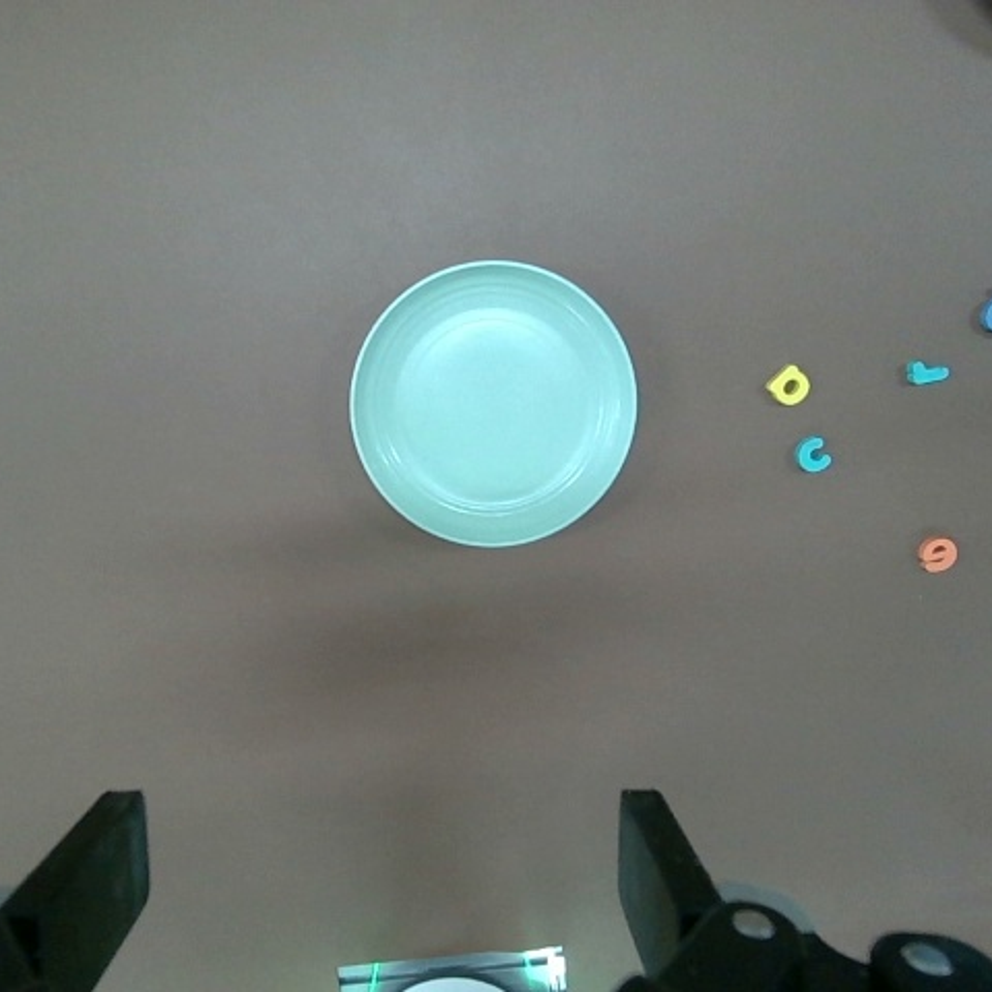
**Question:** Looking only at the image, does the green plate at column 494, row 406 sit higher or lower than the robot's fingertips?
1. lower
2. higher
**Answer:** 2

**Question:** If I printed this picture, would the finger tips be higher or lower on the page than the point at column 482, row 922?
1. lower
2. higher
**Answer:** 2

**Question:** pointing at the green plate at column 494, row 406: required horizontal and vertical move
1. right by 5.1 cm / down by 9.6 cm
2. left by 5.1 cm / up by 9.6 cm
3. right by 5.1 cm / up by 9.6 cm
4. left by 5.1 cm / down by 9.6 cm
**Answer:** 3

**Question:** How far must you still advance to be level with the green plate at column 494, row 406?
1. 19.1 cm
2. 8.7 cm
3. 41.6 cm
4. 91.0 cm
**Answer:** 3

